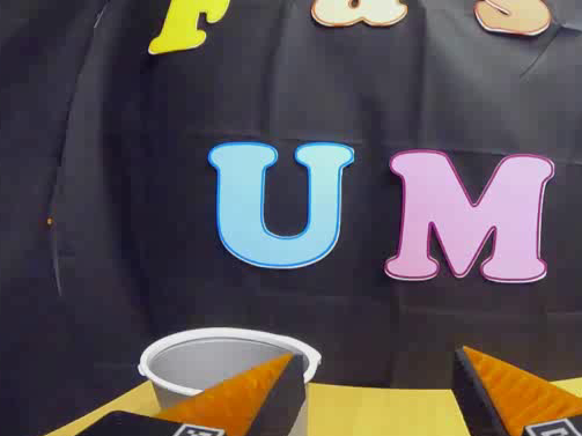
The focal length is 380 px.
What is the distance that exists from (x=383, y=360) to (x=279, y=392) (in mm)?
637

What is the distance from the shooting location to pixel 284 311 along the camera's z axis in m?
0.71

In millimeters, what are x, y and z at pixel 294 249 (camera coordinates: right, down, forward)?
(5, 67, 696)

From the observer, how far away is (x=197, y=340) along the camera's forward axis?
484 millimetres

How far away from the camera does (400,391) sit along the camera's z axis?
0.69m

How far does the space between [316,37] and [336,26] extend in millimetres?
48

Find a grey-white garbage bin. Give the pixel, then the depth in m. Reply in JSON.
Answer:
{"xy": [221, 362], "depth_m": 0.491}

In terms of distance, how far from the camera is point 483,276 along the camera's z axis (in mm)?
615

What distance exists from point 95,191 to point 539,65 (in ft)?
3.36

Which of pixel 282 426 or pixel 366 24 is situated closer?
pixel 282 426

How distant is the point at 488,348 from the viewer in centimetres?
62.1

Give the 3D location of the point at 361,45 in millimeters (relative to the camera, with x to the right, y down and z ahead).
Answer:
(122, -377, 633)

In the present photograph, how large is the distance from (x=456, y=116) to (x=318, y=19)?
358 mm

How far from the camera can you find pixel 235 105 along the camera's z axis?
2.335 feet

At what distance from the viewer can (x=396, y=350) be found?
669mm

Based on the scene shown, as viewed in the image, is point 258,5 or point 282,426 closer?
point 282,426

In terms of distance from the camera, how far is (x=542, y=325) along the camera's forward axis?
59.1cm
